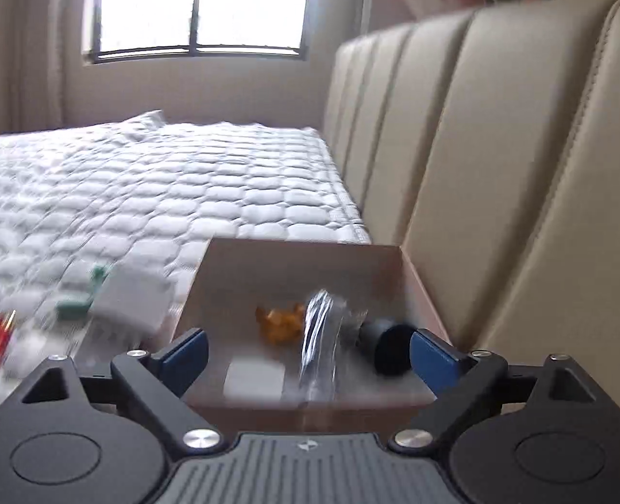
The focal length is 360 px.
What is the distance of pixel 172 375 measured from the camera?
3.84 inches

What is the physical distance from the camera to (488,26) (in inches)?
9.35

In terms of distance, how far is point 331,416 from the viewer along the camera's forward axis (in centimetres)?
19.7

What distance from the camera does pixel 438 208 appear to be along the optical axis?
1.030ft

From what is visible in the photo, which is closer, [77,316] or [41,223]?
[77,316]

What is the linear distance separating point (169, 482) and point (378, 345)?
24.5 cm

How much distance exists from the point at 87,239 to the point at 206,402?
36.5 centimetres

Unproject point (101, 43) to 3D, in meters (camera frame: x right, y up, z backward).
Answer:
(-1.287, 1.287, -1.671)

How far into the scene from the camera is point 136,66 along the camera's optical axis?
5.693 ft

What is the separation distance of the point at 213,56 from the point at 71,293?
1865 millimetres

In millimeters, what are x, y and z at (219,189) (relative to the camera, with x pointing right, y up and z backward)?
(-165, 114, -634)

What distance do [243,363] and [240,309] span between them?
0.075 m

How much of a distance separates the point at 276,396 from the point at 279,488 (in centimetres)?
21.0

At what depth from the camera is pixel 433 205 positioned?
0.326 metres

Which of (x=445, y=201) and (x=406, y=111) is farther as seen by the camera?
(x=406, y=111)

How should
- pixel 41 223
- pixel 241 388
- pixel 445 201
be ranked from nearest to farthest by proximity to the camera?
pixel 241 388
pixel 445 201
pixel 41 223

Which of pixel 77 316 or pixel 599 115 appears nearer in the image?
pixel 599 115

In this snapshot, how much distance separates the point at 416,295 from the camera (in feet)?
1.004

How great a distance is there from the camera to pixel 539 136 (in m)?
0.181

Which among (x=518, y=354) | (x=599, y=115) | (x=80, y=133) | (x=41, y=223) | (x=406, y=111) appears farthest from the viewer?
(x=80, y=133)

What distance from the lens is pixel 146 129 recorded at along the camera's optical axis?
1007mm

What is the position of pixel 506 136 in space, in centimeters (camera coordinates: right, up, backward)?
(13.7, 8.0, -21.5)

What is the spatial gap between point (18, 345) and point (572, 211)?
447 millimetres
